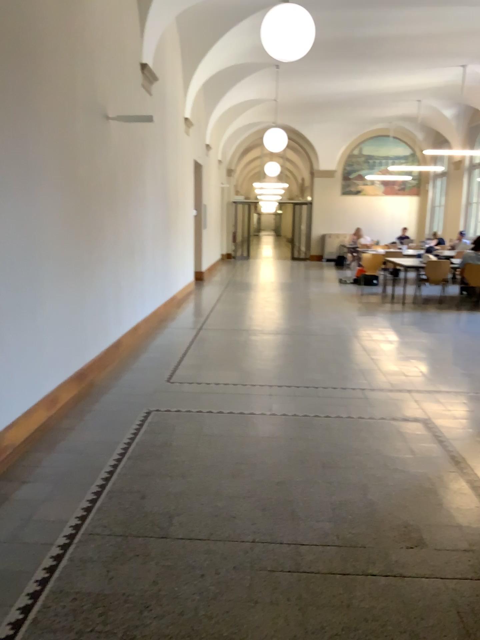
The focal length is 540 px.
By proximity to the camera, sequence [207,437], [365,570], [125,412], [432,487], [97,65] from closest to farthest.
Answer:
[365,570], [432,487], [207,437], [125,412], [97,65]

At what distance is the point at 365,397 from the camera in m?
4.49

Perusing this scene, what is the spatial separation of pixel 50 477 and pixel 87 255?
2113 mm

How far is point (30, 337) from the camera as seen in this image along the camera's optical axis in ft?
11.4

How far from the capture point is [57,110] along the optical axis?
3859 mm

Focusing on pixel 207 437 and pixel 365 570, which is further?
pixel 207 437

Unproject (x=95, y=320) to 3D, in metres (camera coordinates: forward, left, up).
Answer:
(4.85, 1.30, -0.06)

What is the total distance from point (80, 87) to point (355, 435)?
11.2ft

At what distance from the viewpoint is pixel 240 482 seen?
3021 mm

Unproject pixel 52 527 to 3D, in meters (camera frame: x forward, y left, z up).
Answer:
(2.55, 0.88, -1.01)

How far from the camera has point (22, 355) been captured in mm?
3357

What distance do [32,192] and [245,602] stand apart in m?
2.69

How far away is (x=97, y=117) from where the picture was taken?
15.5 ft

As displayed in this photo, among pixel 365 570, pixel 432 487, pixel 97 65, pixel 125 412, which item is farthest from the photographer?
pixel 97 65

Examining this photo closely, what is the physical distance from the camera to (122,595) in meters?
2.11

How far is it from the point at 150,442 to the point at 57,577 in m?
1.35

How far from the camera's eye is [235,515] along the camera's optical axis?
8.84 feet

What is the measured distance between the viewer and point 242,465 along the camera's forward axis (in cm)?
323

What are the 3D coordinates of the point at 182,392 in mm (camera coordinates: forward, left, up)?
(4527, 475, -668)

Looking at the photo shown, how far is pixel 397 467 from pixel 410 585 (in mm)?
1077

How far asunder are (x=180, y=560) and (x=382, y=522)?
1010 millimetres

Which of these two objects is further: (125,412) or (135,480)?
(125,412)

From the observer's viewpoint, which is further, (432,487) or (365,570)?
(432,487)
